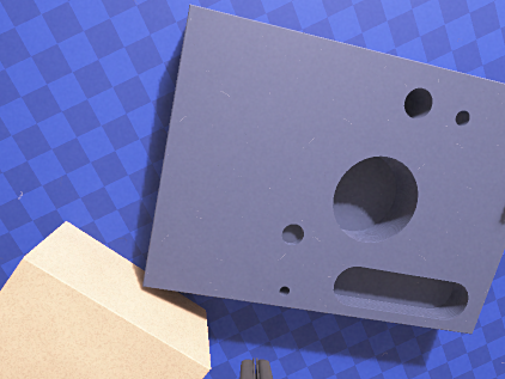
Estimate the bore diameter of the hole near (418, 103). Around 1.5 cm
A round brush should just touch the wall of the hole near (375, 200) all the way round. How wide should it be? Around 4.8 cm
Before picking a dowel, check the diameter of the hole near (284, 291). Around 0.6 cm
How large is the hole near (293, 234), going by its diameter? Around 1.2 cm
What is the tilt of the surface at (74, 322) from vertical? Around 90°
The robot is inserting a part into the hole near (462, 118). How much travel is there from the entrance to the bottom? Around 0.5 cm
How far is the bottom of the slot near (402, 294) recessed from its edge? Around 1.5 cm
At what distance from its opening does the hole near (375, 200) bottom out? Around 2.4 cm
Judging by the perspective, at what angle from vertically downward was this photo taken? Around 14°
